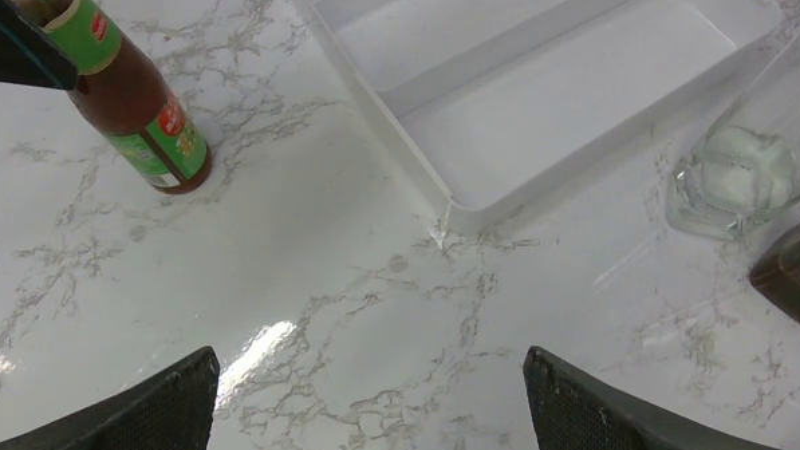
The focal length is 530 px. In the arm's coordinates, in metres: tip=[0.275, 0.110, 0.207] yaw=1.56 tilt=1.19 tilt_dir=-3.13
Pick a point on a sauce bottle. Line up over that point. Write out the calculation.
Sauce bottle: at (777, 275)
Spot straight below the gripper: (391, 419)
Error right in the image ≈ 0.241 m
Error up in the image ≈ 0.081 m
Image right, in the arm's axes = (cos(yaw), sin(yaw)) = (cos(1.56), sin(1.56)) = (0.011, 1.000)
Image up, in the arm's axes = (-sin(yaw), cos(yaw)) = (-1.000, 0.011)
Move = error right * image right + error up * image up = 0.241 * (0.011, 1.000) + 0.081 * (-1.000, 0.011) = (-0.078, 0.242) m
Goal = tip + move = (0.275, 0.110) + (-0.078, 0.242) = (0.197, 0.352) m
Distance to move = sqrt((-0.078)^2 + 0.242^2) = 0.254 m
Lined up before moving (within 0.02 m)? 0.254 >= 0.02, so no
